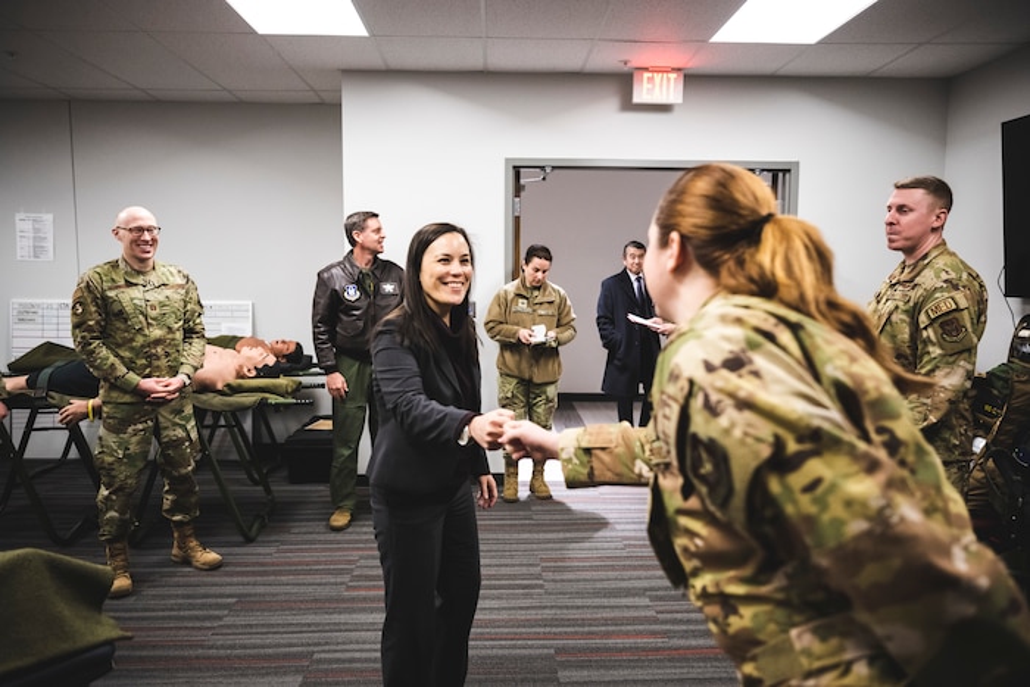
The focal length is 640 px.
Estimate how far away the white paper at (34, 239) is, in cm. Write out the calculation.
Opposite edges: (34, 213), (34, 261)
Actual size ≈ 36.1 cm
Size in pixels = 261 − 213 = 48 px
Distance from the camera = focal length × actual size ÷ size in pixels = 640 × 36.1 ÷ 48 = 481.3 cm
